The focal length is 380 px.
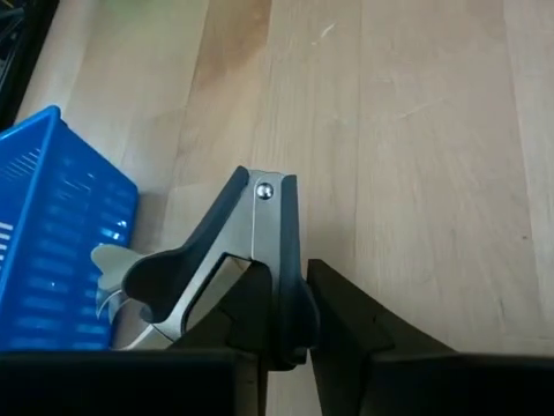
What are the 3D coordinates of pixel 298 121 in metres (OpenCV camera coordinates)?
(0.008, -0.035, 0.152)

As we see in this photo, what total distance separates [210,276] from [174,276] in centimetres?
1.3

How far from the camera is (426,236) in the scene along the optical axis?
112mm

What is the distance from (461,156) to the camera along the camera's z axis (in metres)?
0.12

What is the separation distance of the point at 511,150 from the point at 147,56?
21.5 cm

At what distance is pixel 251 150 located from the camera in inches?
6.31

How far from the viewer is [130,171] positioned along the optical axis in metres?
0.20

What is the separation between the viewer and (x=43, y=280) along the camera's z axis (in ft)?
0.43

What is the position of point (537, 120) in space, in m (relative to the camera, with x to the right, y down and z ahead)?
(0.071, -0.024, 0.107)

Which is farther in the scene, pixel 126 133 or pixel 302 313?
pixel 126 133

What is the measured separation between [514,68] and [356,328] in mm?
97

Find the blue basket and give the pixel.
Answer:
(5, 266)

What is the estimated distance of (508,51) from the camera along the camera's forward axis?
0.388 feet

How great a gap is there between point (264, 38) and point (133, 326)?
14.8cm

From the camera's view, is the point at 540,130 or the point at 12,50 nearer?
the point at 540,130

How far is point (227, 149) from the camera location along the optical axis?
0.17 m

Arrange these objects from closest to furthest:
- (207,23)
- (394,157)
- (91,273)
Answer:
(394,157) < (91,273) < (207,23)

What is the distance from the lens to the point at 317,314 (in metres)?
0.09
